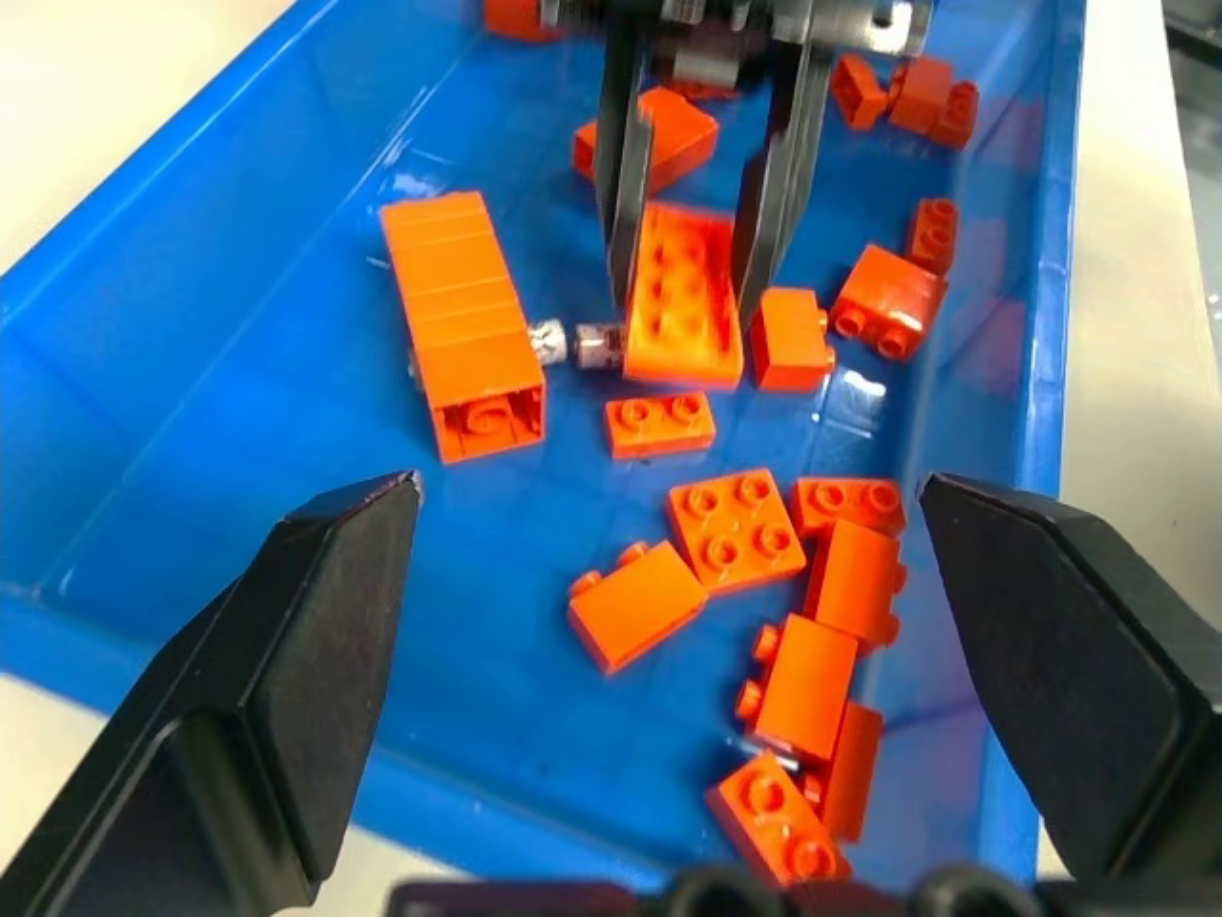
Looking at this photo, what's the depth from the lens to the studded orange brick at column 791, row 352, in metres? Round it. approximately 0.21 metres
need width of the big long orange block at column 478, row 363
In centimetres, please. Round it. approximately 3 centimetres
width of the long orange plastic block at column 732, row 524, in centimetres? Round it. approximately 3 centimetres
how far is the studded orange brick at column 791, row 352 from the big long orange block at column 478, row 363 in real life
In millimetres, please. approximately 85 millimetres
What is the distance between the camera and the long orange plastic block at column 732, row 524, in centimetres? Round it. approximately 18 centimetres
